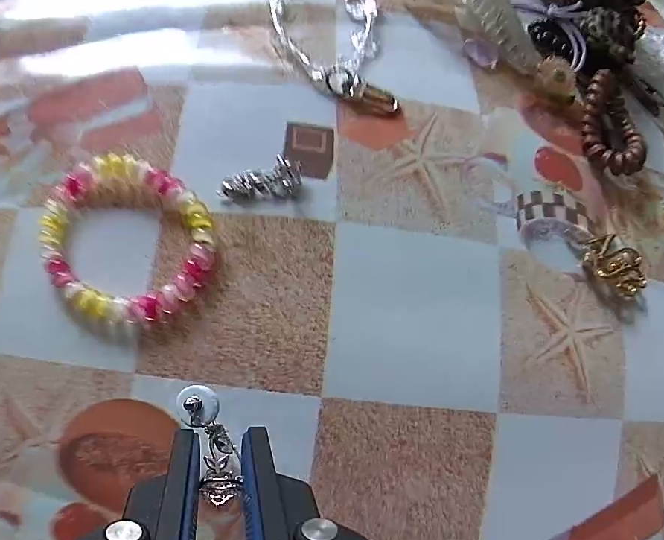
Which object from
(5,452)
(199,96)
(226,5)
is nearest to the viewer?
(5,452)

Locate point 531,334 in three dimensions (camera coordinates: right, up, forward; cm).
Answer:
(7.9, -2.2, 16.5)

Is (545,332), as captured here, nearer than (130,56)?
Yes

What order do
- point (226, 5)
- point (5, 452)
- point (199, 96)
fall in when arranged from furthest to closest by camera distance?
point (226, 5) → point (199, 96) → point (5, 452)

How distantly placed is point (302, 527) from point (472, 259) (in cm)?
12.4

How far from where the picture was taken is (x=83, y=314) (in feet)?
0.491

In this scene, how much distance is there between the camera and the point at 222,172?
0.173 meters

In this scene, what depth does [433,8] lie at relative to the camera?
8.47 inches

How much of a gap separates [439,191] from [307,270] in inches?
2.51

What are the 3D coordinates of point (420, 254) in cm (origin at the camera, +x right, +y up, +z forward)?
(3.4, 0.6, 17.0)

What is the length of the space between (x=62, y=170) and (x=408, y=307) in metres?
0.152

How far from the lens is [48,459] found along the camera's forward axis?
131 millimetres

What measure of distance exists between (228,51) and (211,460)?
17.5 cm

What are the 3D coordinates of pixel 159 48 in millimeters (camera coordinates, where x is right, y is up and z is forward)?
(-76, 110, 193)

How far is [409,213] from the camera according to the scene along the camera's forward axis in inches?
6.88

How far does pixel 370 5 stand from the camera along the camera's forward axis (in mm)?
212

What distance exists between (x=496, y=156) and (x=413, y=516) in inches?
5.78

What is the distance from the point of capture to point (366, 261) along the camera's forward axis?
0.547 feet

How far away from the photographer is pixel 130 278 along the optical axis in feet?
0.511

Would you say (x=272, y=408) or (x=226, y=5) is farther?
(x=226, y=5)

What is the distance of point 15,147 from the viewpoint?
0.171 metres

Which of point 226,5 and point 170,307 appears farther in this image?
point 226,5

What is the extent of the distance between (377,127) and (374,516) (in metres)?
0.148
